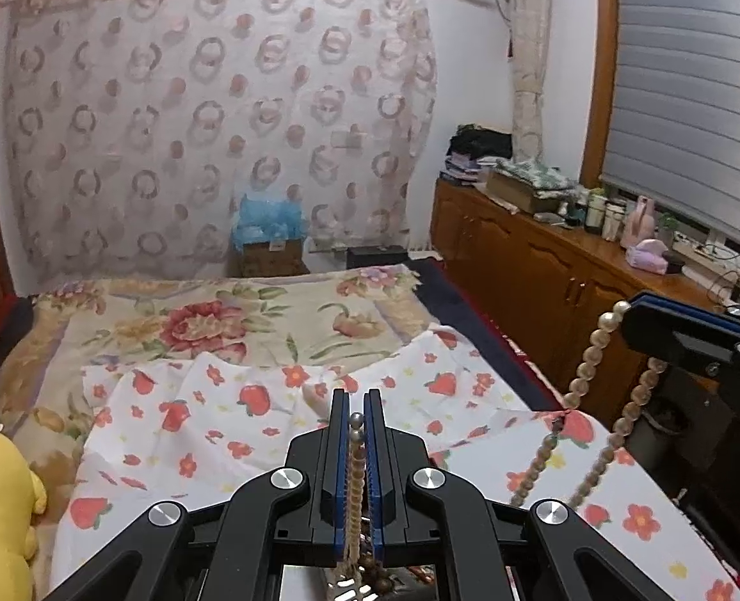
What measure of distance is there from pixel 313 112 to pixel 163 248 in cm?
105.4

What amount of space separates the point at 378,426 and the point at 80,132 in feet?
6.867

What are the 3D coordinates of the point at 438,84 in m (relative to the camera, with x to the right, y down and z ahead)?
(0.398, -1.234, 1.995)

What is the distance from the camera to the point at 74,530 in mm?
260

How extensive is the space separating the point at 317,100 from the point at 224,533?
2.078 meters

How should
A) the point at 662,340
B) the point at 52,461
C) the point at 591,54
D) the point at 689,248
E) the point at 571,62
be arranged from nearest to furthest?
the point at 662,340 → the point at 52,461 → the point at 689,248 → the point at 591,54 → the point at 571,62

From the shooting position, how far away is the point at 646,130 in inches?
54.93

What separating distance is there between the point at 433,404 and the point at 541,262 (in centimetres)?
102.4

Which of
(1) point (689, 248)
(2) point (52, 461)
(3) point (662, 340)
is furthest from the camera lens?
(1) point (689, 248)

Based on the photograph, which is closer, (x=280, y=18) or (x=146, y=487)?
(x=146, y=487)

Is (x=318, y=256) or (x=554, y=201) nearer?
(x=554, y=201)

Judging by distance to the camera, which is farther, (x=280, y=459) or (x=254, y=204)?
(x=254, y=204)

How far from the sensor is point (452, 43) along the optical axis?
1896mm

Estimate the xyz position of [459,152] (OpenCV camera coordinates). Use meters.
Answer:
(0.522, -0.851, 2.123)

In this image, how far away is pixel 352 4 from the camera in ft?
5.296

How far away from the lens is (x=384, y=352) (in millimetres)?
1072

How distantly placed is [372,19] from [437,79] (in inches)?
20.41

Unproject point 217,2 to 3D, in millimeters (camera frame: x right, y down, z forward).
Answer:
(-716, -1433, 1383)

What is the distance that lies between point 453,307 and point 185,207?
141.2 centimetres

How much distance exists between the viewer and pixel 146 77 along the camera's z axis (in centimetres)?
143.0

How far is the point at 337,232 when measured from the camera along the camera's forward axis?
2.185m

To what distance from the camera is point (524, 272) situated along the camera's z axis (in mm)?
1709

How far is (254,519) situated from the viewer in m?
0.064
